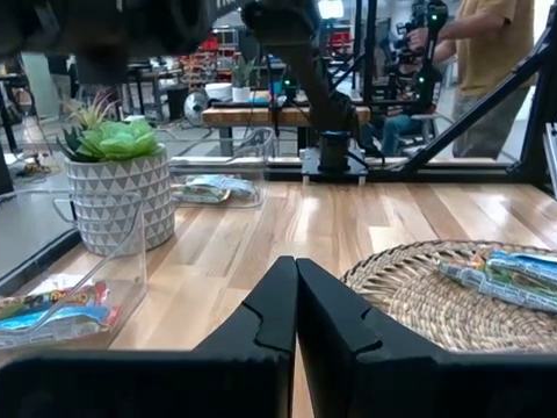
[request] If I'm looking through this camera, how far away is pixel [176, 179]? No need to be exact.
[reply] Approximately 29in
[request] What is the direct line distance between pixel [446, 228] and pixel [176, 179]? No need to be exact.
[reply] Approximately 19in
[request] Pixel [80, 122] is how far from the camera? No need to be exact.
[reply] Approximately 19in
